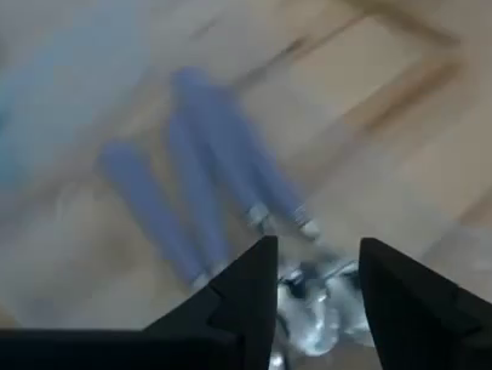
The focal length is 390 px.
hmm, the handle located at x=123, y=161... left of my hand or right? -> left
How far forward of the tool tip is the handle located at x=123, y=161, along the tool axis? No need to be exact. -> 106mm
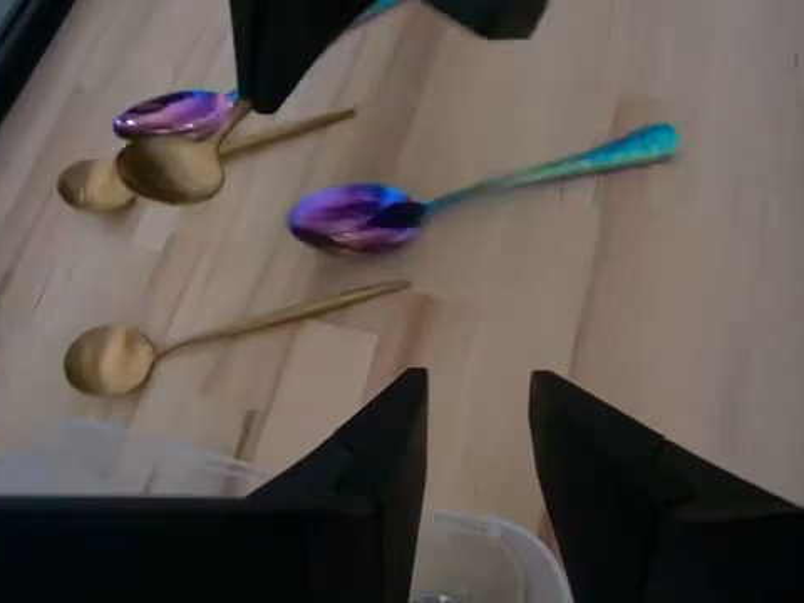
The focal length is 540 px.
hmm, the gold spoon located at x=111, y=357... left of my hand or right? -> left
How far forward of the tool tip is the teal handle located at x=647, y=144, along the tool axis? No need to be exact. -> 202mm
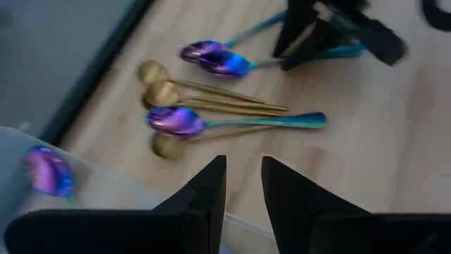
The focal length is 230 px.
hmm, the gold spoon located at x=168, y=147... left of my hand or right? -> left
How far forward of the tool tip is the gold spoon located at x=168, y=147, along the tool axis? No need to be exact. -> 144mm
